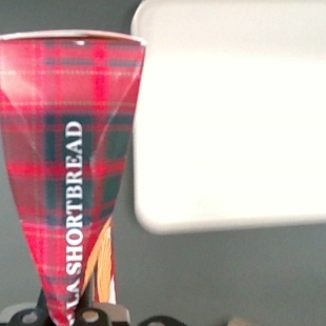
Distance from camera: which is greater, the red cookie box located at (x=68, y=176) or the surface at (x=126, y=230)?
[a] the surface at (x=126, y=230) [b] the red cookie box located at (x=68, y=176)
a
How far apart, point to point, are the surface at (x=10, y=52) and the surface at (x=126, y=230)?
[a] 61.3 centimetres [b] 136.7 centimetres [c] 41.0 centimetres [d] 91.5 centimetres
c
Which is nearer in depth, the surface at (x=273, y=64) or the surface at (x=10, y=52)?
[a] the surface at (x=273, y=64) [b] the surface at (x=10, y=52)
b
How far is the surface at (x=276, y=76) from me, looking through this camera?
[a] 21.8 centimetres [b] 50.5 centimetres [c] 33.1 centimetres [d] 76.9 centimetres
b
Estimate the camera's range to the surface at (x=200, y=317).
[a] 222.8 centimetres [b] 109.7 centimetres [c] 54.0 centimetres [d] 26.6 centimetres
c
How far away does the surface at (x=157, y=141) sit from the point where this was shot?
[a] 48.2 centimetres [b] 69.6 centimetres
a
